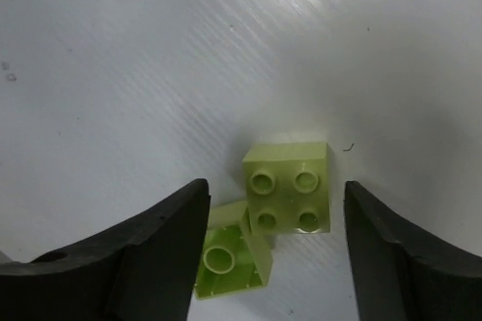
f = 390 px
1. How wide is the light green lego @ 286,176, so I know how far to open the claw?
Looks like 3.0 centimetres.
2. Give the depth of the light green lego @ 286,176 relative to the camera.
14.1 centimetres from the camera.
